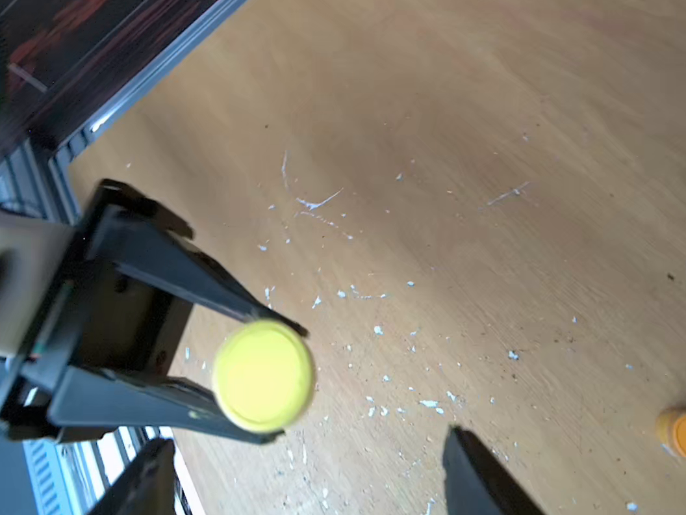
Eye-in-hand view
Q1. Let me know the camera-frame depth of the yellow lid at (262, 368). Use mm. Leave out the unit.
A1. 144

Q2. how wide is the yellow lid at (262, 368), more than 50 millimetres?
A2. no

